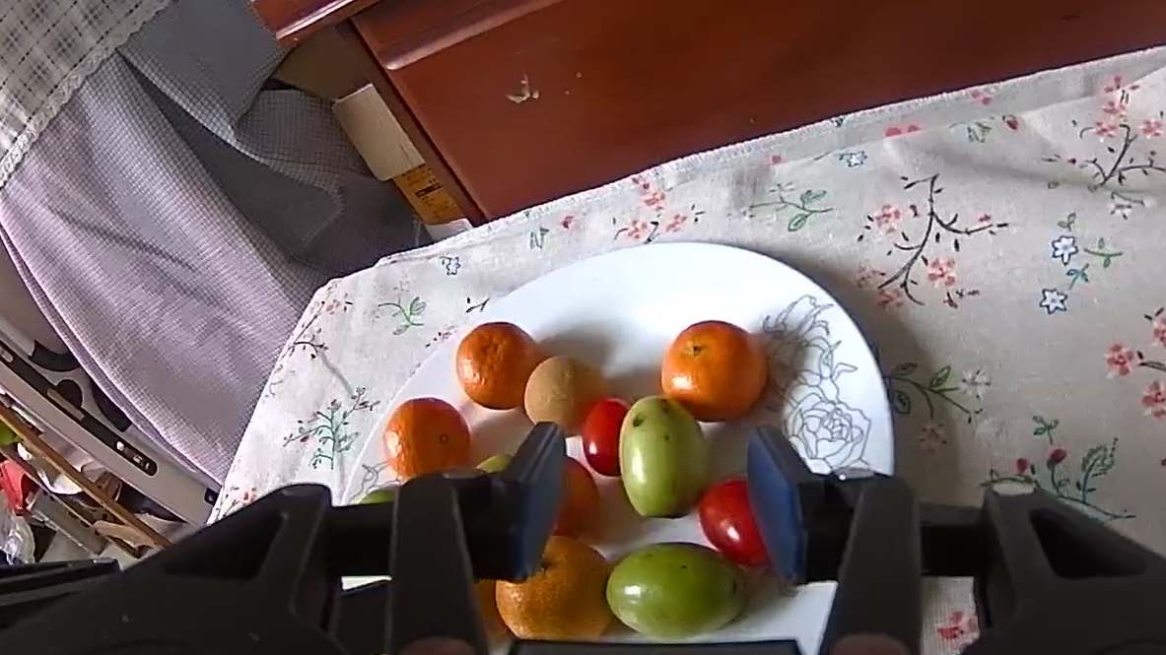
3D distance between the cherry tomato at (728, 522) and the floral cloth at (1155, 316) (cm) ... 14.7
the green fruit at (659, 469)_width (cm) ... 2.7
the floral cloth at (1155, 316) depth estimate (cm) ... 19.1
